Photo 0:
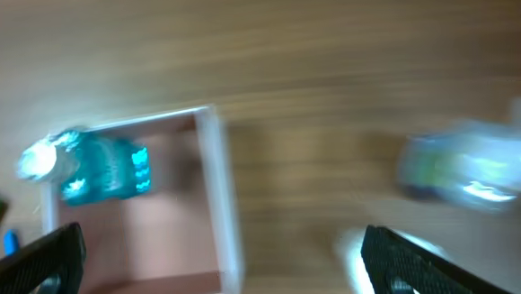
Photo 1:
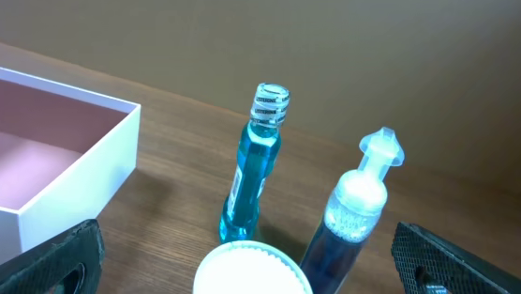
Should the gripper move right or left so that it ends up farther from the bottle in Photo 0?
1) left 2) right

2

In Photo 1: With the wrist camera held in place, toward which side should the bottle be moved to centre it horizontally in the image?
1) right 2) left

2

